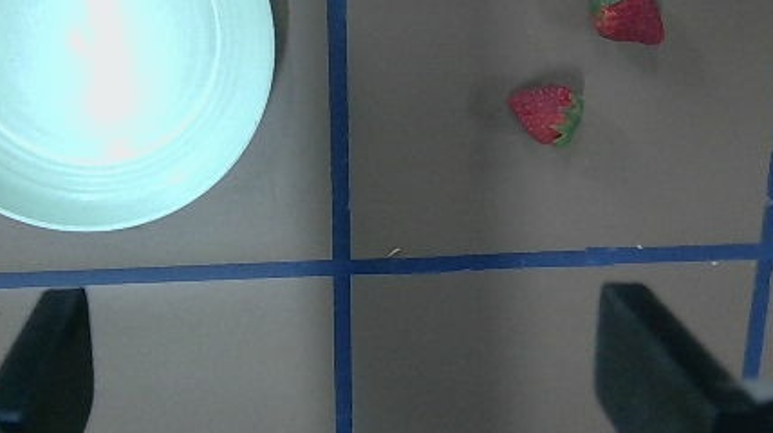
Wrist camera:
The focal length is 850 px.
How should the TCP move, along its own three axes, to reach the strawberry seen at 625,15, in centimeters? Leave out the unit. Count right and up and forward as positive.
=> [14.9, 2.6, 26.3]
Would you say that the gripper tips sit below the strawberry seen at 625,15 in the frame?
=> Yes.
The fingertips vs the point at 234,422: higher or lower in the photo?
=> Higher.
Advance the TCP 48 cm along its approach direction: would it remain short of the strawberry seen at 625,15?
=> No.
